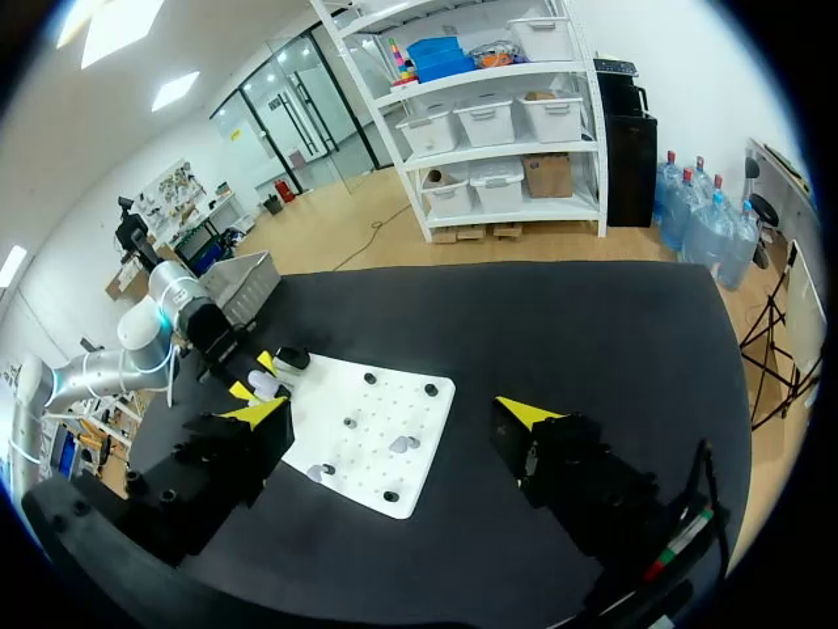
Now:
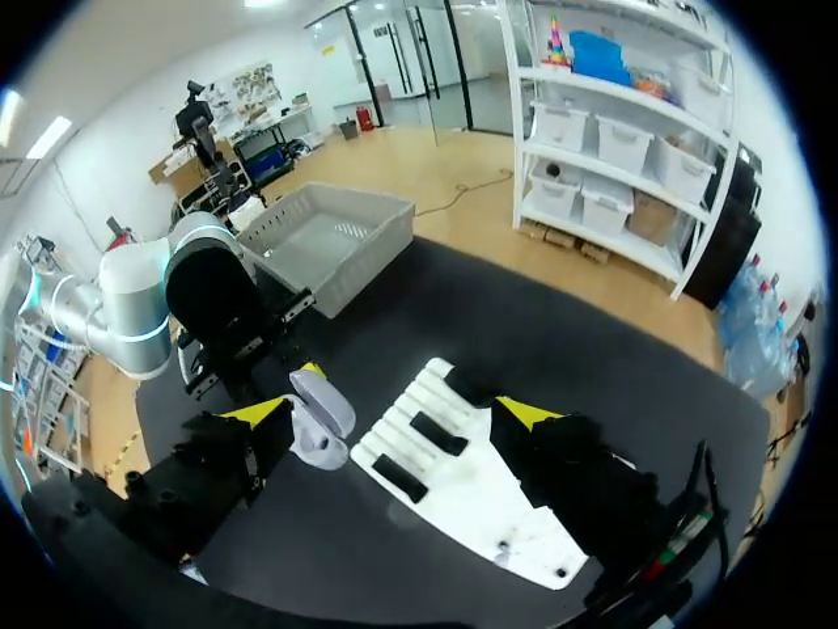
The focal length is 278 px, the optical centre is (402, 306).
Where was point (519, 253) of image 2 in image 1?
[437, 258]
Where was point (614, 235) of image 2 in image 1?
[519, 207]
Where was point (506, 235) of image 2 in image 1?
[422, 250]
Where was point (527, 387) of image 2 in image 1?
[341, 344]
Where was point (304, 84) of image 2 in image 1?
[222, 173]
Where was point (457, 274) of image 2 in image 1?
[304, 289]
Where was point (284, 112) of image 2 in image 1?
[211, 205]
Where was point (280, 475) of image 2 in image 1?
hidden
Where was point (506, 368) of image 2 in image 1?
[327, 337]
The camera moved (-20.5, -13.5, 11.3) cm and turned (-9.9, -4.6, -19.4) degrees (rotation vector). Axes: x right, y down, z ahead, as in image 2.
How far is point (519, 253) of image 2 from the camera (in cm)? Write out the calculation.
In image 1: (437, 258)
Lens distortion: too large to triangulate
Depth by eye ≈ 148.3 cm
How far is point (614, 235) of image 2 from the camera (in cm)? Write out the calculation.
In image 1: (519, 207)
Lens distortion: too large to triangulate
Depth by eye ≈ 116.1 cm
